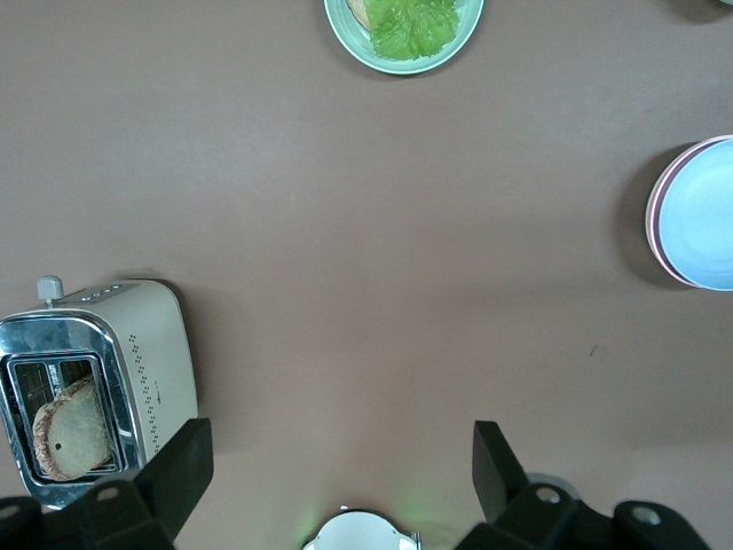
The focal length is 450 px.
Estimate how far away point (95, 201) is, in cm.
62.5
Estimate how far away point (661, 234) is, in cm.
59.2
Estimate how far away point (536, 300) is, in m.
0.65
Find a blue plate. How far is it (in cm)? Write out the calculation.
Location: (710, 212)
Opposite edges: (695, 156), (695, 283)
Size in the image = 283 - 156 = 127 px
Actual size ~ 16.8 cm
Depth = focal length * actual size / size in the image = 450 * 16.8 / 127 = 59.5 cm
